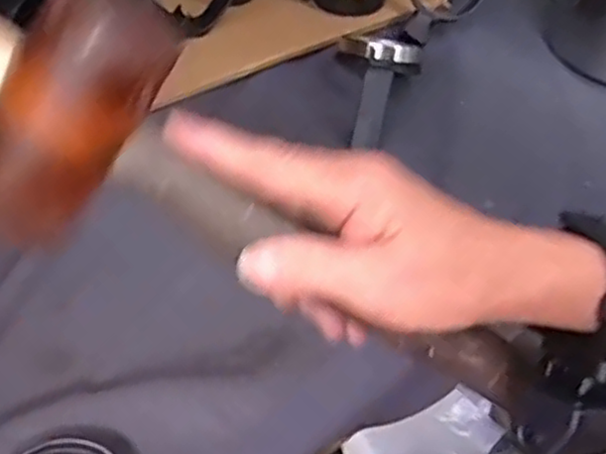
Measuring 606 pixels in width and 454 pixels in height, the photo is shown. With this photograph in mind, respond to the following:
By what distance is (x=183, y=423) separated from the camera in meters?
0.40

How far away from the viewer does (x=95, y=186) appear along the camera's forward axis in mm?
270

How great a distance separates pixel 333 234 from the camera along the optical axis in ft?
0.93

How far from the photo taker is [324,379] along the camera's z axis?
404 millimetres

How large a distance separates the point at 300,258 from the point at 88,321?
0.657 ft

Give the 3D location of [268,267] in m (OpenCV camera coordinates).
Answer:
(-0.015, 0.015, 0.282)

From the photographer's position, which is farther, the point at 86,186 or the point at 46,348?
the point at 46,348

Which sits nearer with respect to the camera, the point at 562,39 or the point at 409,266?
the point at 409,266

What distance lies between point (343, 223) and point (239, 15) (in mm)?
456

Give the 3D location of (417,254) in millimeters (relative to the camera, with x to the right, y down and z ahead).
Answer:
(41, 10, 275)

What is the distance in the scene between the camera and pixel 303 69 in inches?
24.24

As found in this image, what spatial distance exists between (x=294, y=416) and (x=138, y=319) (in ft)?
0.36

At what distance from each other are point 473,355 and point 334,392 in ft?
0.33

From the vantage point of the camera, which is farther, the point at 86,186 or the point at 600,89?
the point at 600,89

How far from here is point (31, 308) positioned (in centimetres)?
42.2

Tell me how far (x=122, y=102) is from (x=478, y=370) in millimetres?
192

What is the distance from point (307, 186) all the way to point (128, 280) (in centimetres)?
20.0

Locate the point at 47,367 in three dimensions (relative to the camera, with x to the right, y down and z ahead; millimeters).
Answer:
(-153, 83, 410)

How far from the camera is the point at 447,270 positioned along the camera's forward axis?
0.910 feet

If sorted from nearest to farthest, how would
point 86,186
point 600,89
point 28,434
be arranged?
point 86,186 < point 28,434 < point 600,89

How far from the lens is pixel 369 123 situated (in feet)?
1.84

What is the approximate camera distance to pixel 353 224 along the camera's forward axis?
27.9cm

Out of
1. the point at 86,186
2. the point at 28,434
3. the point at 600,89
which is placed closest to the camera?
the point at 86,186
